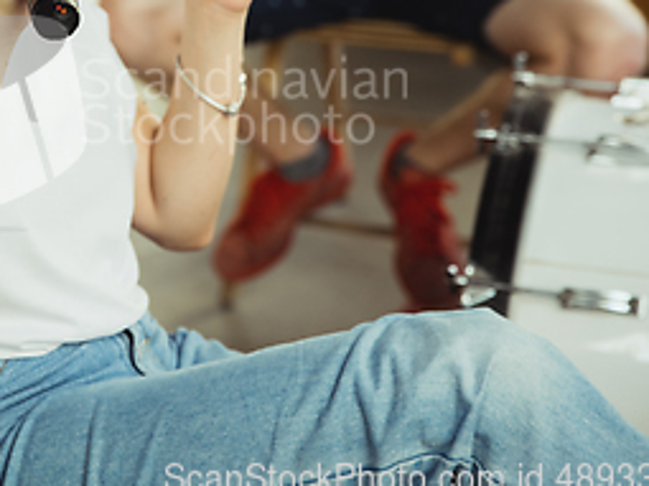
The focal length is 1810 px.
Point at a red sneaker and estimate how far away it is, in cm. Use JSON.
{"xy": [421, 230], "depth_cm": 272.4}
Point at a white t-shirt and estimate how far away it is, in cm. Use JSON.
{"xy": [29, 161], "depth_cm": 173.2}
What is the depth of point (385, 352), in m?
1.584
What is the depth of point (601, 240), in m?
1.771
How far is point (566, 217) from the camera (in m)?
1.805
